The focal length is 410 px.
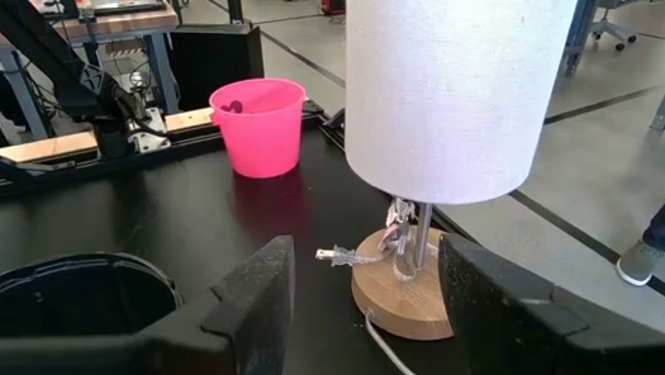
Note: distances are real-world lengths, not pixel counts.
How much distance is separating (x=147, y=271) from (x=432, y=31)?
26.2cm

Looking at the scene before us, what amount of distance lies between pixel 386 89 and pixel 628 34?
4.670 metres

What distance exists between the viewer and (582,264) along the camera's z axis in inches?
64.97

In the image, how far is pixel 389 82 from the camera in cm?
27.9

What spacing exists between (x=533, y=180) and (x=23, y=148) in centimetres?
214.9

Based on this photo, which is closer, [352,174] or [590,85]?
[352,174]

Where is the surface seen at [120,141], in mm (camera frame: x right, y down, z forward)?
(-347, -76, 663)

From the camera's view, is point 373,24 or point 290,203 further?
point 290,203

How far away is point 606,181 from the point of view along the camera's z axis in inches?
84.12

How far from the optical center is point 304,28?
4.699 meters

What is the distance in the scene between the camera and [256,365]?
0.074 metres

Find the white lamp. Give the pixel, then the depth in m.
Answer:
(459, 77), 0.256 m

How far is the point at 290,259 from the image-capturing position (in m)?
0.100

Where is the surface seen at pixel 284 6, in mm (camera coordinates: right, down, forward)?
(-653, -2444, 5542)

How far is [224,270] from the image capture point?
488 millimetres

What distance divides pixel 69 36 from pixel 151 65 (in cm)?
34.5

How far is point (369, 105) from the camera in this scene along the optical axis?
0.304 m

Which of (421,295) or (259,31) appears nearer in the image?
(421,295)
